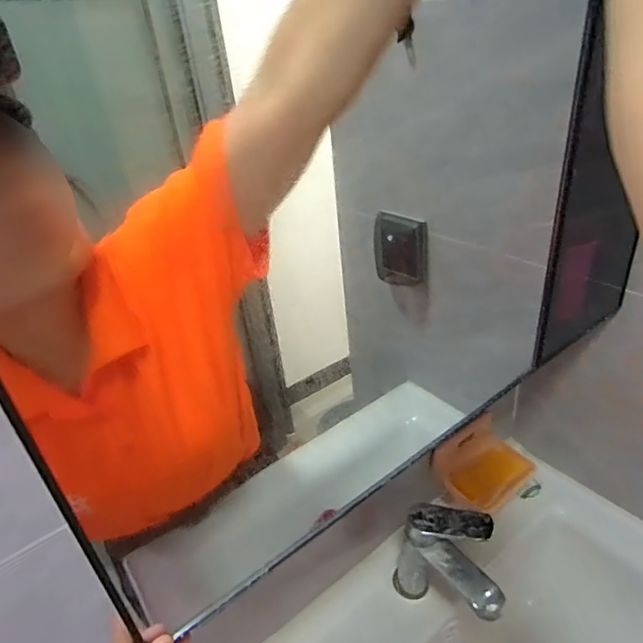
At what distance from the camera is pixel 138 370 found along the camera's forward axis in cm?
48.8

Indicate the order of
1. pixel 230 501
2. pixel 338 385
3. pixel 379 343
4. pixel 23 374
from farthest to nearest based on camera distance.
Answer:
pixel 338 385 → pixel 379 343 → pixel 230 501 → pixel 23 374

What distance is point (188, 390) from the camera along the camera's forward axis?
0.520 meters

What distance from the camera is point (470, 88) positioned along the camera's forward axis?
24.47 inches

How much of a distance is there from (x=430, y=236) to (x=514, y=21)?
1.039 feet

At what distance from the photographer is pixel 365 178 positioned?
843 millimetres

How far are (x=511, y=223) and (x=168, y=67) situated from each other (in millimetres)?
984

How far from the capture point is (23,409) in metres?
0.428

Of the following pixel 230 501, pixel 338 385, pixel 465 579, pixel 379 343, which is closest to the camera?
pixel 465 579

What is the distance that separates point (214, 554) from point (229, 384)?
1.132ft

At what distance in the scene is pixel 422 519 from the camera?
0.558m

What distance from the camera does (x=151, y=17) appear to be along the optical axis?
113.4 centimetres

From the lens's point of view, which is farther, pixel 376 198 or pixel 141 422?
pixel 376 198

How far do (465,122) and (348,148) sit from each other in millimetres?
248

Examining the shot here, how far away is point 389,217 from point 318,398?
1263 millimetres

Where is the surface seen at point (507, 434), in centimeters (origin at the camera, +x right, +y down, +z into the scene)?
(30.5, 18.5, 78.6)

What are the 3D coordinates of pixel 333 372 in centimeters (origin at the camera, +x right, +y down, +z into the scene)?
(6.0, 24.3, 230.6)

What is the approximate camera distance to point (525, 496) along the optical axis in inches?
28.69

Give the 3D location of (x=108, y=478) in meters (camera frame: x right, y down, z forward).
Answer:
(-0.218, 0.160, 0.490)

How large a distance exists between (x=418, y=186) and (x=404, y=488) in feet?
1.509

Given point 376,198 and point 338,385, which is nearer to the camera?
point 376,198

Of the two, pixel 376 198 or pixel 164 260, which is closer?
pixel 164 260

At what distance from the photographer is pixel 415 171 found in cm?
75.6
